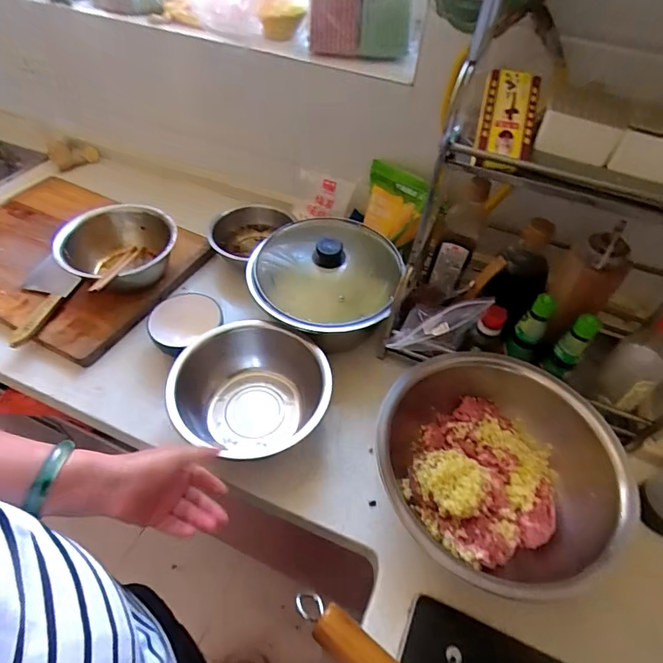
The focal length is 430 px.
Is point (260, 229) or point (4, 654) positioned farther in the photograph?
point (260, 229)

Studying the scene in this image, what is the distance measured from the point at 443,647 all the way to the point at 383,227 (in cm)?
63.7

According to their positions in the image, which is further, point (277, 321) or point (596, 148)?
point (277, 321)

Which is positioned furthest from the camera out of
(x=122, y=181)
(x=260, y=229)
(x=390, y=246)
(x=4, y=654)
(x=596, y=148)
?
(x=122, y=181)

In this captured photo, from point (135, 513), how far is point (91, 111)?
96.6 cm

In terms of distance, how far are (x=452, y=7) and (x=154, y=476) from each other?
705mm

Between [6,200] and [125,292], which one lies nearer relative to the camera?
[125,292]

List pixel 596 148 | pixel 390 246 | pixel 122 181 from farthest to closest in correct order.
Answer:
pixel 122 181
pixel 390 246
pixel 596 148

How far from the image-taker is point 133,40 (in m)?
0.803

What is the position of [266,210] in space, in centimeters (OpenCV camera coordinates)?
(-13.3, -24.6, 88.1)

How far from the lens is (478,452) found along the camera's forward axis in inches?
23.12

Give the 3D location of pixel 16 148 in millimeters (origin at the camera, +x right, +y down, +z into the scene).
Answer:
(-736, -426, 1013)

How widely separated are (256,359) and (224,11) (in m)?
0.524

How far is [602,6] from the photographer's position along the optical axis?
0.634m

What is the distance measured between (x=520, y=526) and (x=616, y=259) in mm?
351

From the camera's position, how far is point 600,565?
448mm

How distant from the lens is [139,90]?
2.971 ft

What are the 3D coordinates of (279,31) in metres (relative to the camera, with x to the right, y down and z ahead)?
(-0.089, -0.508, 0.735)

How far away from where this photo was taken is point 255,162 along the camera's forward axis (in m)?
0.942

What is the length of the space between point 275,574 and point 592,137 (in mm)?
1208

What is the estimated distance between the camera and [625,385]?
590mm

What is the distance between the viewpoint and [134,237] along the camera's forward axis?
79.8cm
